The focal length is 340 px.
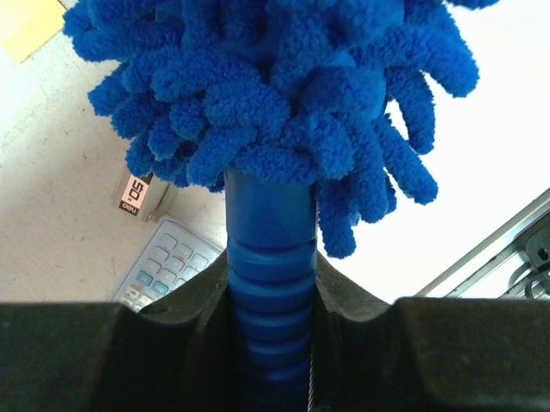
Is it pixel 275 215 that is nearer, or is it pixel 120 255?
pixel 275 215

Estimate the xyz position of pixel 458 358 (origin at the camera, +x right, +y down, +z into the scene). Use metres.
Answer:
(0.017, 0.014, 0.031)

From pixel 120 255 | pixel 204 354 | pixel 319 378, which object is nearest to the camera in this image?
pixel 204 354

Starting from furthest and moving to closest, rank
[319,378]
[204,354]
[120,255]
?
[120,255] > [319,378] > [204,354]

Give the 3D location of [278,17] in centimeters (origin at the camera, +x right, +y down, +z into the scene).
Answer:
(0.1, -4.1, 7.2)

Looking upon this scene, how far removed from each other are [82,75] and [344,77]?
23.9cm

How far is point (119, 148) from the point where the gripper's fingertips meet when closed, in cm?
16.1

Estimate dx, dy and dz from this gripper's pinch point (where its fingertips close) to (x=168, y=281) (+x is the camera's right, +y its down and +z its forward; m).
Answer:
(-0.073, 0.036, 0.089)

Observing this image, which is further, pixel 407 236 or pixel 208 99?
pixel 407 236

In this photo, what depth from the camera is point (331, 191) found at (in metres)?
0.089

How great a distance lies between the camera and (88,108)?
0.804ft

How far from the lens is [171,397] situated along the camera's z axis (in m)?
0.051

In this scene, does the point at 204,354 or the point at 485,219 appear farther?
the point at 485,219

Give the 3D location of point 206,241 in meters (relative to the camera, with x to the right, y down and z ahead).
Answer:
(-0.050, 0.026, 0.246)

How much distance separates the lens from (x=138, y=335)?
0.126 ft

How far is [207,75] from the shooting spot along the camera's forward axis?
0.078 meters

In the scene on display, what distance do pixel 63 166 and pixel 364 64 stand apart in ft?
0.800

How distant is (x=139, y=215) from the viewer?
0.219 metres

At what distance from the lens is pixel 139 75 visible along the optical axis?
0.271 feet

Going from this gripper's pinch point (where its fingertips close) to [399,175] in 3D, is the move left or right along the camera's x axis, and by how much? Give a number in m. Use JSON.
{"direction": "right", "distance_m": 0.034}

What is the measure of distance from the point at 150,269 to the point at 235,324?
0.524 ft

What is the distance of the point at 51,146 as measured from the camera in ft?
0.803

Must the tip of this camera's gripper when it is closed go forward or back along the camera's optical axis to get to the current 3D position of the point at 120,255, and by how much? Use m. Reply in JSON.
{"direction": "forward", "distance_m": 0.102}

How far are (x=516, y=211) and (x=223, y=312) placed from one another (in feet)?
0.907

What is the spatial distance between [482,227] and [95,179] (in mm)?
300

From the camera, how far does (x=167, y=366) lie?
0.160 feet

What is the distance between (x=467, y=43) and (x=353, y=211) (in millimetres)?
245
